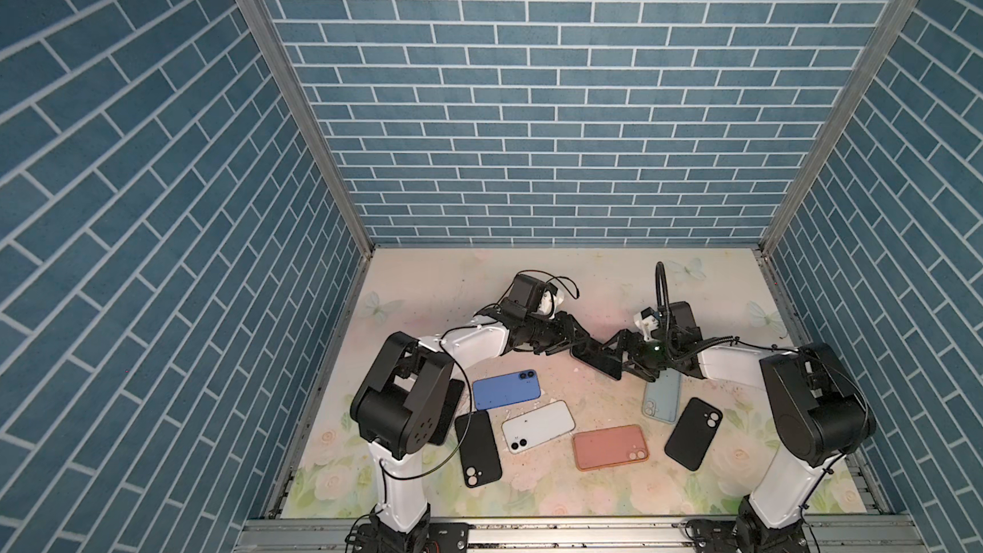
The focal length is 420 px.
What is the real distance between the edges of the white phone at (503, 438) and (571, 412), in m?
0.153
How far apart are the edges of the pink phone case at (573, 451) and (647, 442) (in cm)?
15.5
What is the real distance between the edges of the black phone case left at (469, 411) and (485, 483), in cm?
14.4
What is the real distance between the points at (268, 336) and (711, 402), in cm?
94.0
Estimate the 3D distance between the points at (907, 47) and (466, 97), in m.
0.872
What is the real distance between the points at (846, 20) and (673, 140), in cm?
38.0
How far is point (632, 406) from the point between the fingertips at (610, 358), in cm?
11.6
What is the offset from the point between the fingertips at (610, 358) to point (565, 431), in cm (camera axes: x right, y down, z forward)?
-10.4, 14.2, -7.3
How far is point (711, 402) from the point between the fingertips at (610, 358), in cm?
24.3
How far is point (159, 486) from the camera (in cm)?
60.0
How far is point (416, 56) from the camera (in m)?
0.860
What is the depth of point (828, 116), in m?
0.961
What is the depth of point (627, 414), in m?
0.917
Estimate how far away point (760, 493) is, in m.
0.643
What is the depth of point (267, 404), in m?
0.836
